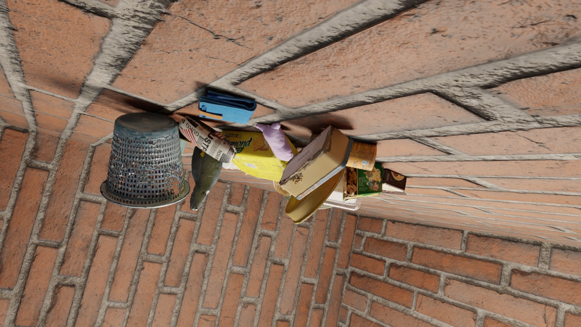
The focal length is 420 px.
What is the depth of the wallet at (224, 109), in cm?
81.2
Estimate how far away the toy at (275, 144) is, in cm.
95.1
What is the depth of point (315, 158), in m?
0.820
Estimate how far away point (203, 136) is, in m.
1.020
